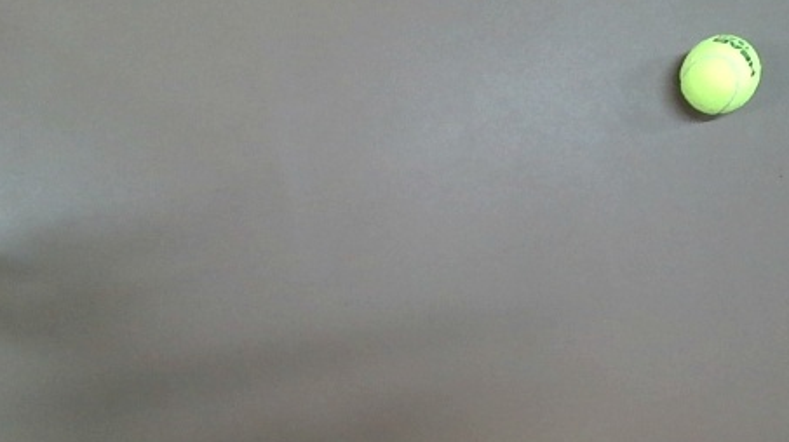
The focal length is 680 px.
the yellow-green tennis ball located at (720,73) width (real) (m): 0.066
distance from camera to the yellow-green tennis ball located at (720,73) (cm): 57.2
